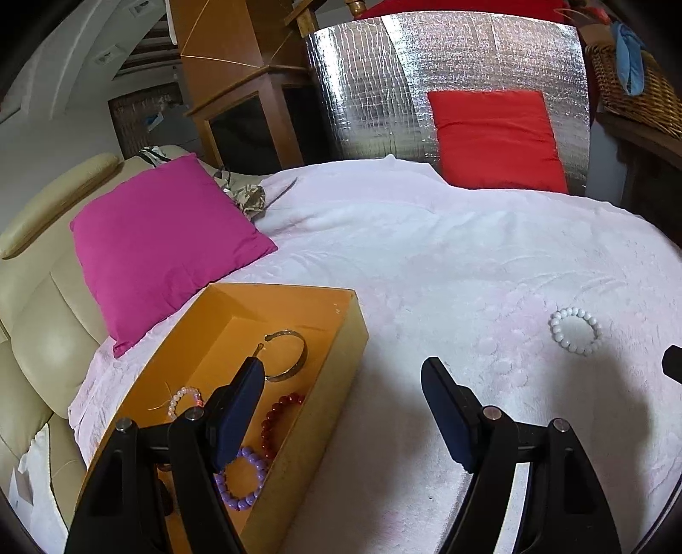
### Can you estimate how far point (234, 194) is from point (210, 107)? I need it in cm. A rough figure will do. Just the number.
53

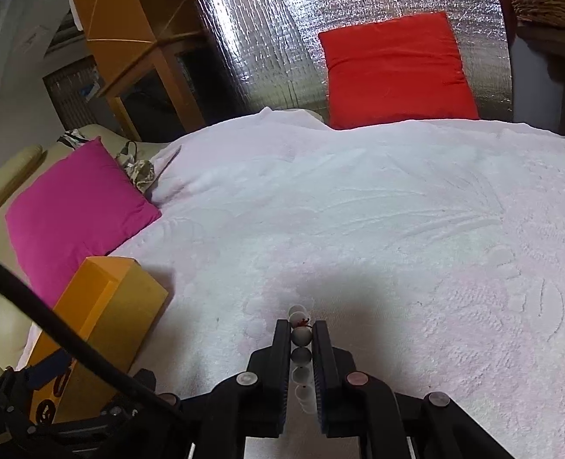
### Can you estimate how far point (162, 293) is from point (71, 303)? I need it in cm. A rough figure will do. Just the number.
21

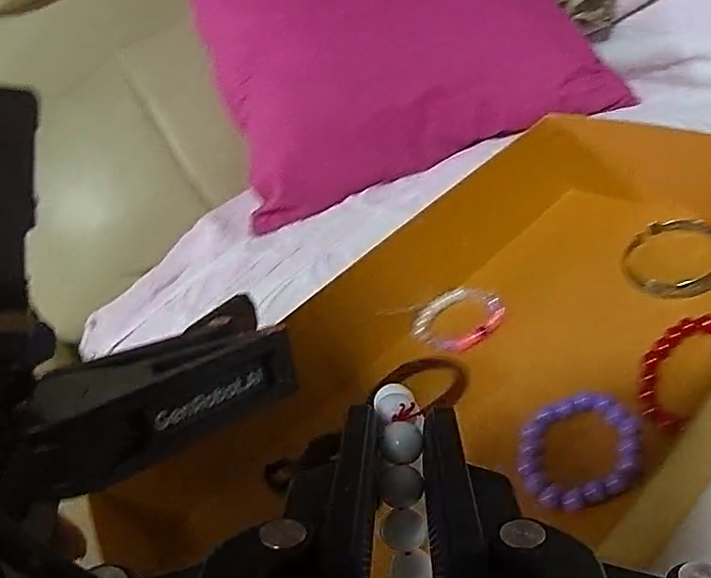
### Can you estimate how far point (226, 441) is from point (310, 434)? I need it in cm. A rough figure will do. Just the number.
5

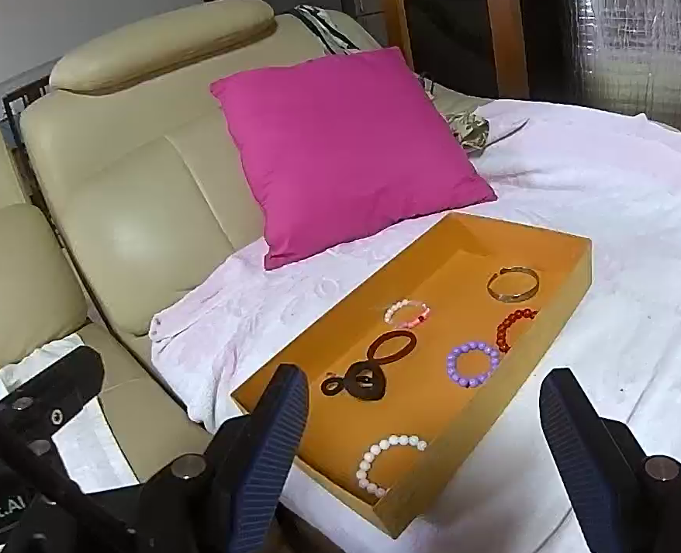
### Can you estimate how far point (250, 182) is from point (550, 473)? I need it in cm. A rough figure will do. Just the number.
61

